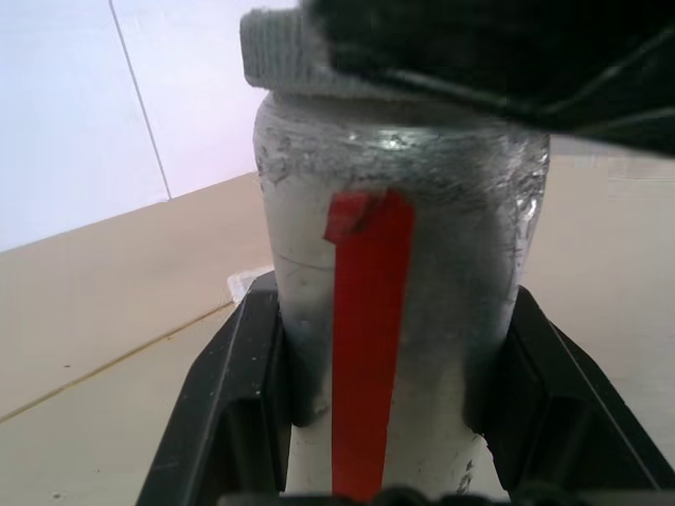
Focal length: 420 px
Judging from the image, how far is the jar at pixel column 391, row 318 from the spot at column 535, row 341? A rough figure will do.
26 millimeters
Relative to the spot at column 446, row 138, how far back does the spot at column 129, row 200 sit? A rough figure will do.
624 millimeters
Nearer to camera: the spot at column 132, row 121, or the jar at pixel column 391, row 318?
the jar at pixel column 391, row 318
